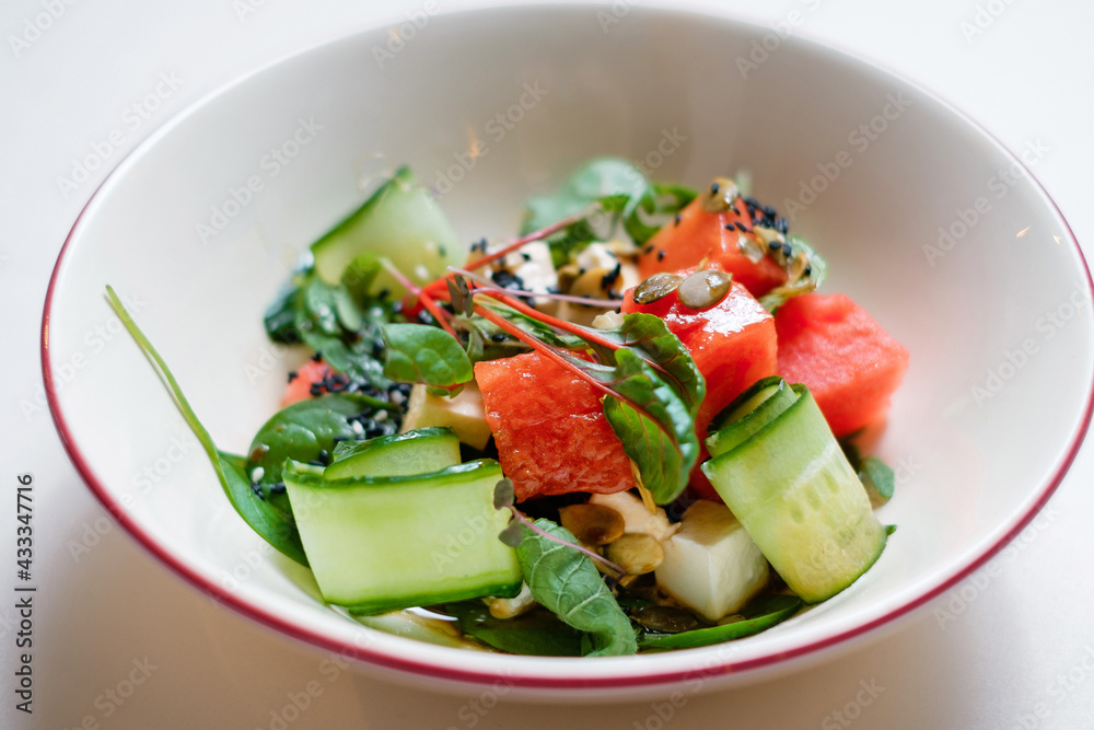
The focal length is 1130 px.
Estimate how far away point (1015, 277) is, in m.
0.246
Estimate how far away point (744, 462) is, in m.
0.211
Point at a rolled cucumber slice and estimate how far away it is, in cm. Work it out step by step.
Pixel: (405, 535)
Endpoints: (298, 526), (514, 551)
Apparent span = sqrt((514 - 298)^2 + (551 - 526)^2) = 217 px
Physical span: about 4.0 cm
Depth = focal length * physical span / apparent span = 1130 * 4.0 / 217 = 20.8 cm
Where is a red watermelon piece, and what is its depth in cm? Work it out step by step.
Pixel: (719, 351)
Endpoints: (719, 500), (734, 284)
Apparent span = sqrt((734 - 719)^2 + (500 - 284)^2) = 217 px
Physical span: about 4.4 cm
Depth = focal length * physical span / apparent span = 1130 * 4.4 / 217 = 22.9 cm
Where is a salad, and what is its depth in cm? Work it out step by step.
Pixel: (572, 420)
Endpoints: (178, 404), (879, 420)
Apparent span = sqrt((879 - 178)^2 + (420 - 404)^2) = 701 px
Physical span: about 14.1 cm
Depth = focal length * physical span / apparent span = 1130 * 14.1 / 701 = 22.7 cm
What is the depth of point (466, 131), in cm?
31.7
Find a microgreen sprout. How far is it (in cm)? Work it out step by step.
Pixel: (524, 522)
Endpoints: (493, 501), (620, 576)
Apparent span = sqrt((620 - 493)^2 + (576 - 501)^2) = 147 px
Physical span: about 2.7 cm
Depth = focal length * physical span / apparent span = 1130 * 2.7 / 147 = 20.8 cm
